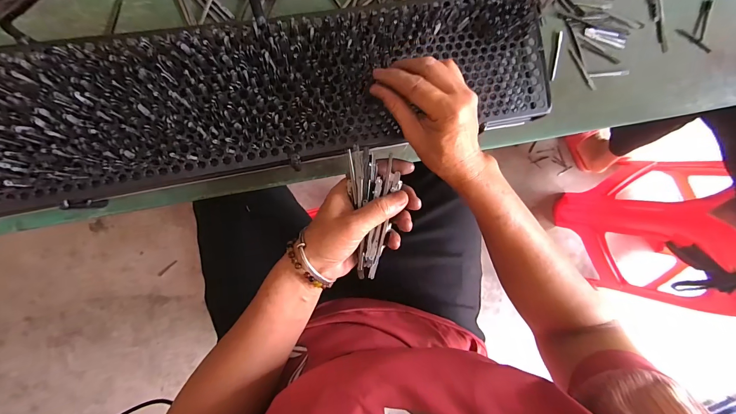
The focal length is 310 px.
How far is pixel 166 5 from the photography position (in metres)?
0.357

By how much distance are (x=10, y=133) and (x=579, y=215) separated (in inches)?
49.85

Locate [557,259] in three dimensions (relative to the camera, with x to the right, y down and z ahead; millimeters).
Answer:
(195, 54, 321)

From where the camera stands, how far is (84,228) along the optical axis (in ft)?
2.930

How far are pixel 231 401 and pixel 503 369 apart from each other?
9.70 inches

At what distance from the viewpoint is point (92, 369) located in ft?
3.047

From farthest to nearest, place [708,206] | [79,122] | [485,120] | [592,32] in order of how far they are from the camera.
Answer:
[708,206]
[592,32]
[485,120]
[79,122]

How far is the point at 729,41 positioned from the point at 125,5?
0.835m

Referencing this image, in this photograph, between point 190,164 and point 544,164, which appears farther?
point 544,164

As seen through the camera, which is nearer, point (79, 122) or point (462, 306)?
point (79, 122)

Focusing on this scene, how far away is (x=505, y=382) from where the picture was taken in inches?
10.04

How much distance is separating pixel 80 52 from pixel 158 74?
0.206ft

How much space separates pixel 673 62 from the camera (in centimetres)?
47.5

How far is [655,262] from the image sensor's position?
118.8 cm

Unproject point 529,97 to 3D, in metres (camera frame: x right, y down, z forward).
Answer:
(0.185, -0.125, 0.358)

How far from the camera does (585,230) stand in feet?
3.389

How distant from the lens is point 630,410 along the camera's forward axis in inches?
8.93

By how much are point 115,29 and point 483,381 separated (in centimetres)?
51.5

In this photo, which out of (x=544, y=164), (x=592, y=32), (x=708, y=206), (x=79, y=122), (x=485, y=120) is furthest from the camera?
(x=544, y=164)

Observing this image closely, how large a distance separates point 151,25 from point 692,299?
1368 millimetres

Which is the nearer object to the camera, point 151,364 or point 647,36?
point 647,36

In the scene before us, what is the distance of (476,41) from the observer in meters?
0.348

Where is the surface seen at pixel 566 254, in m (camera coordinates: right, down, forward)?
(0.777, 0.187, 1.221)
